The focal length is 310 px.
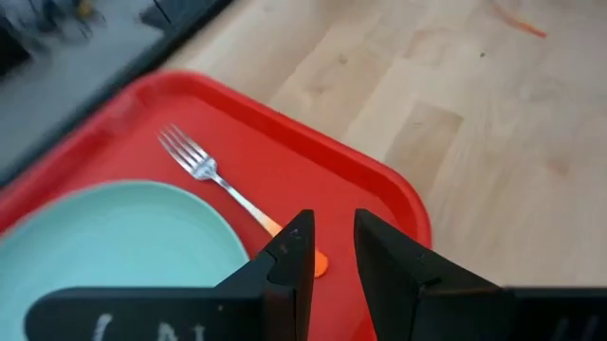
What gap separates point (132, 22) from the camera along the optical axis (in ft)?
6.474

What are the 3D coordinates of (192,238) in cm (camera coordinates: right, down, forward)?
(-9.8, 5.6, 26.3)

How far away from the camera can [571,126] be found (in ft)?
0.930

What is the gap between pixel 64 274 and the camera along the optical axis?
10.16 inches

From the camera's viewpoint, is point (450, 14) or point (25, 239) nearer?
point (25, 239)

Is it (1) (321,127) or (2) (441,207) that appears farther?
(1) (321,127)

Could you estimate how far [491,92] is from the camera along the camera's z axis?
313 mm

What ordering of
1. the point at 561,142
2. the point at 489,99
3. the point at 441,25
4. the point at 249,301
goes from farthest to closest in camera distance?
the point at 441,25 > the point at 489,99 > the point at 561,142 > the point at 249,301

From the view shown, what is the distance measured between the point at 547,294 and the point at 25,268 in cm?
34.1

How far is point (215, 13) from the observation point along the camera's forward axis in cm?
42.8

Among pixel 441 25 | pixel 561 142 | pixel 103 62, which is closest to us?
pixel 561 142

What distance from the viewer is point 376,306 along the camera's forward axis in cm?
8.2

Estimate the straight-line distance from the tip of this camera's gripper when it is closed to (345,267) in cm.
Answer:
14.9

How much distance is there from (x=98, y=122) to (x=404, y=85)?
1.090ft

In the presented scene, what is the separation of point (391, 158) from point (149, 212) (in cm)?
22.7

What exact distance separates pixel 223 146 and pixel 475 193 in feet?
0.795

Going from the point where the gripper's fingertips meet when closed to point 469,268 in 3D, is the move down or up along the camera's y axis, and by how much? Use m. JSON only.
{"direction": "down", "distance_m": 0.055}

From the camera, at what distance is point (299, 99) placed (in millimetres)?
338

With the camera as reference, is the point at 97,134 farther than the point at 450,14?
No

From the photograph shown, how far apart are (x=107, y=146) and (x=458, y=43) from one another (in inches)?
16.22

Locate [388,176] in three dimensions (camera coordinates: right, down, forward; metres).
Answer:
(0.069, 0.003, 0.257)

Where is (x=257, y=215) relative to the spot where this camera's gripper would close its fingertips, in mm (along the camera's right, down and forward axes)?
(-53, 18, 162)

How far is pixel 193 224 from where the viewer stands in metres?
0.263

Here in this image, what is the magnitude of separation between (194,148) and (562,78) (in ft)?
1.260

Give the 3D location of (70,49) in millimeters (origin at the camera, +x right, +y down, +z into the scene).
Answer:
(-1475, -776, 1900)

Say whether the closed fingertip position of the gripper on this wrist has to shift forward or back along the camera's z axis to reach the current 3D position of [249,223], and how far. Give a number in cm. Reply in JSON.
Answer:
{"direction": "forward", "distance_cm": 16.3}

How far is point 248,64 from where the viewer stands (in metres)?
0.374
